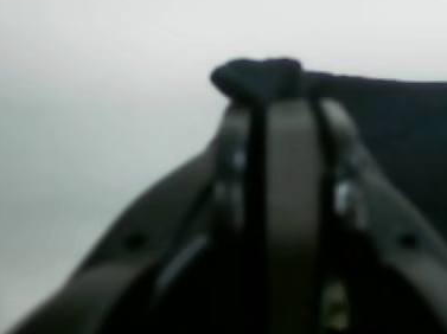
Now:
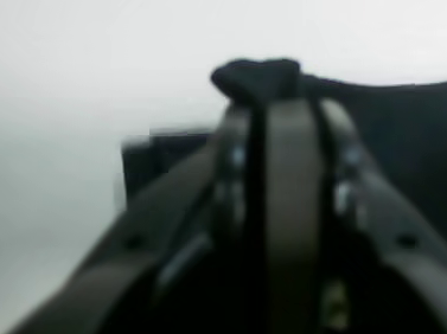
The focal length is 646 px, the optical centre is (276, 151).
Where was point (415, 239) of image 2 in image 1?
on the gripper
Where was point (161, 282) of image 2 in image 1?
on the gripper
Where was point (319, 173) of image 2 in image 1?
on the gripper
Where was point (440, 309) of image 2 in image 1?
on the gripper
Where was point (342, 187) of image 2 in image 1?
on the gripper
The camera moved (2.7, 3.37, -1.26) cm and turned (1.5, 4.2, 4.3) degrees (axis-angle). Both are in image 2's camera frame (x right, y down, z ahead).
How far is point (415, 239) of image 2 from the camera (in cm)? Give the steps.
Match in image 1: it moves with the camera, so can't triangulate
Estimated depth ≈ 8.8 cm
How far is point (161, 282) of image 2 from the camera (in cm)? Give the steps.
Match in image 1: it moves with the camera, so can't triangulate
Estimated depth ≈ 8.1 cm
